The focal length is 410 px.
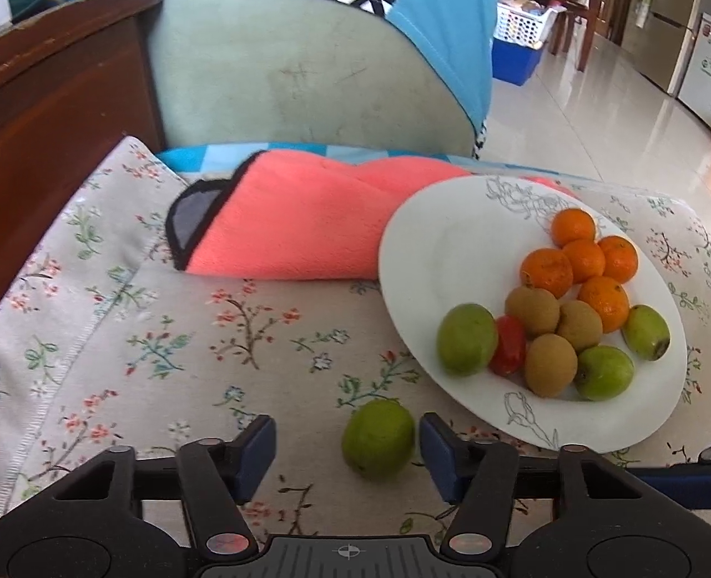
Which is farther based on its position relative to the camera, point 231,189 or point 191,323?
point 231,189

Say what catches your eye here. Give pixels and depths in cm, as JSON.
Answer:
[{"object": "green fruit", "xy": [378, 445], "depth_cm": 15.2}]

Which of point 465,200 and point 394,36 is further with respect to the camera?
point 394,36

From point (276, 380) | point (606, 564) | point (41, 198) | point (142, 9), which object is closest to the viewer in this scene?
point (606, 564)

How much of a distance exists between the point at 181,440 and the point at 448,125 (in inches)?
13.21

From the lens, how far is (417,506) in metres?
0.16

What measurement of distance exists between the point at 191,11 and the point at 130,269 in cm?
24.4

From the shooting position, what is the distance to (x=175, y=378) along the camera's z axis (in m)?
0.19

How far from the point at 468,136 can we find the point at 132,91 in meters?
0.32

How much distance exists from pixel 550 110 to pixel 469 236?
1.45m

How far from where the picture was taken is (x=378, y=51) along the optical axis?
0.31m

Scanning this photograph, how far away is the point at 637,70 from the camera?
2449 mm

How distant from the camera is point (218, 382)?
0.19m

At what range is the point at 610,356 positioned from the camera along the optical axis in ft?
0.58

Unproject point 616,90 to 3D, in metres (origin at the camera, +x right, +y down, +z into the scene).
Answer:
(1.473, -1.163, 1.815)

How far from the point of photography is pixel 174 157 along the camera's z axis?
1.123 ft

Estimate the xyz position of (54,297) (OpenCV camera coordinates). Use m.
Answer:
(-0.181, 0.001, 0.203)

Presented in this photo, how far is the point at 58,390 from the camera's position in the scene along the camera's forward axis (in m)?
0.19
